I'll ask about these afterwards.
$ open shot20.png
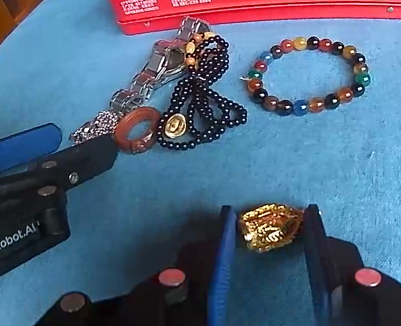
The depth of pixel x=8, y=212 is 0.10 m.
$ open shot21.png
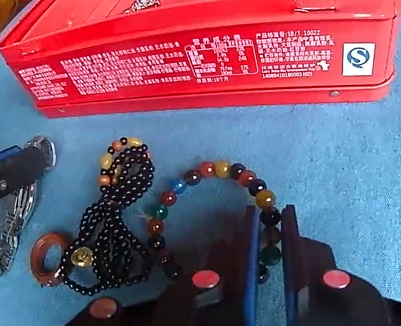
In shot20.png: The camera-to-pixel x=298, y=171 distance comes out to 0.14 m.
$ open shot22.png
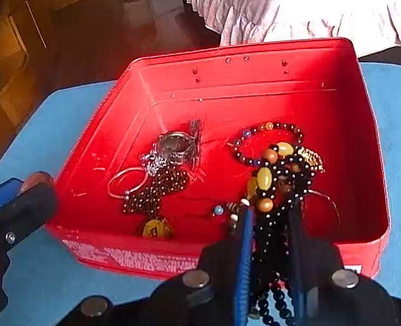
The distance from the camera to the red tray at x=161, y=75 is 0.38 m.
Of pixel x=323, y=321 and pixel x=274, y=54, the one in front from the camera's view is pixel x=323, y=321.
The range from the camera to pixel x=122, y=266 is 0.25 m.
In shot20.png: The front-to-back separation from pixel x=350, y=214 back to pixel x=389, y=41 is 0.05 m.
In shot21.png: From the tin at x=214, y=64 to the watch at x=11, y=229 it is 0.15 m.
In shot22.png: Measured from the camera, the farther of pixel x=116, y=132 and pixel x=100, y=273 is pixel x=116, y=132.
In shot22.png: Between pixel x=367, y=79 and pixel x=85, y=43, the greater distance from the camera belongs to pixel x=85, y=43.
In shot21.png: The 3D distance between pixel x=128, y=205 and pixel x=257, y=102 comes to 0.09 m.
